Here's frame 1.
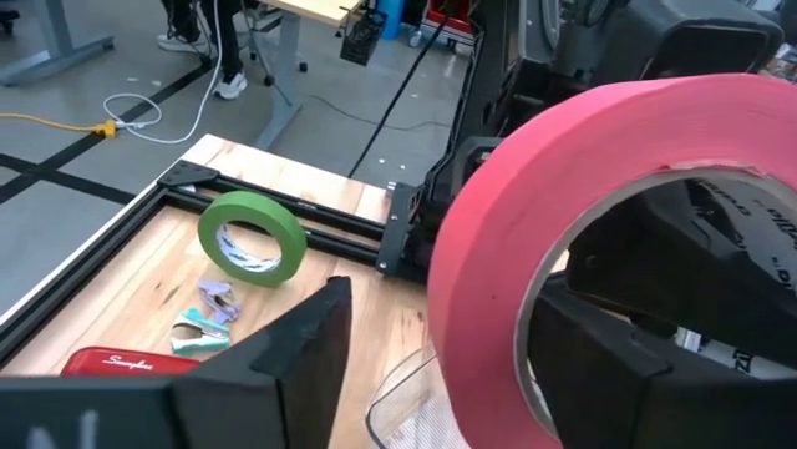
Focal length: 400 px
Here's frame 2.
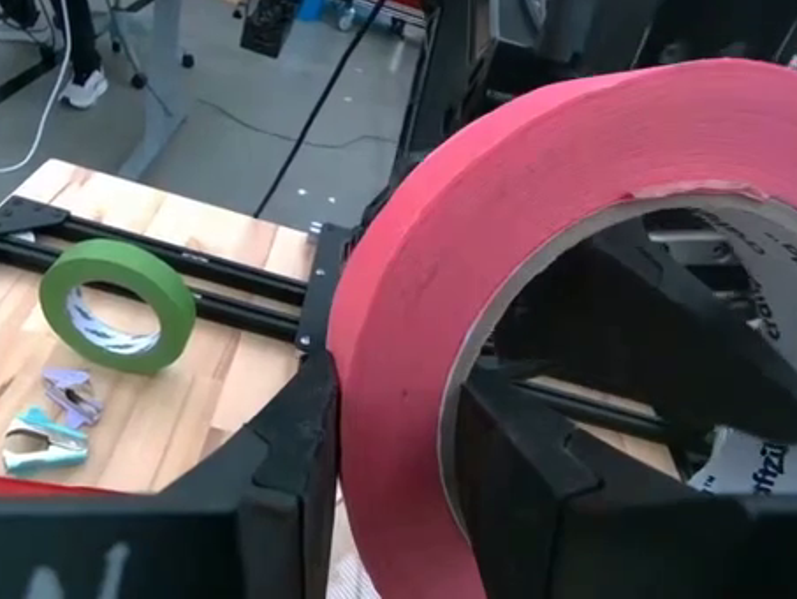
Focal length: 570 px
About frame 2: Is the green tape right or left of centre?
left
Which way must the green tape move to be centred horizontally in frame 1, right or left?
right
